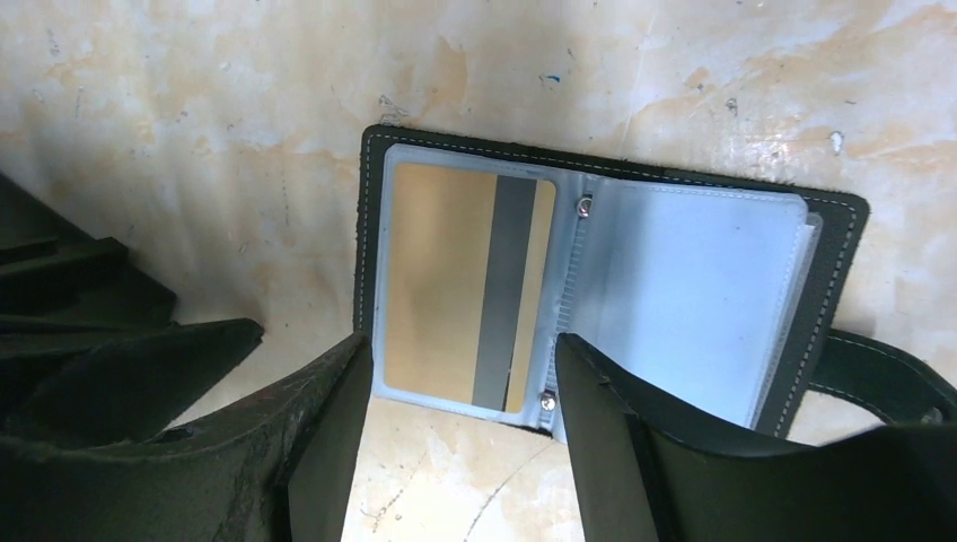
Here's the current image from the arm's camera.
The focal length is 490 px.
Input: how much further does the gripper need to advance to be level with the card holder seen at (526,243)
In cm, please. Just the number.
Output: 3.0
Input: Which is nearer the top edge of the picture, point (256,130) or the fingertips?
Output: point (256,130)
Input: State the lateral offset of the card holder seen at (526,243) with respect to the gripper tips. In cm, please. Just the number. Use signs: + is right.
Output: 2.0
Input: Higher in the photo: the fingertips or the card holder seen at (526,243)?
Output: the card holder seen at (526,243)
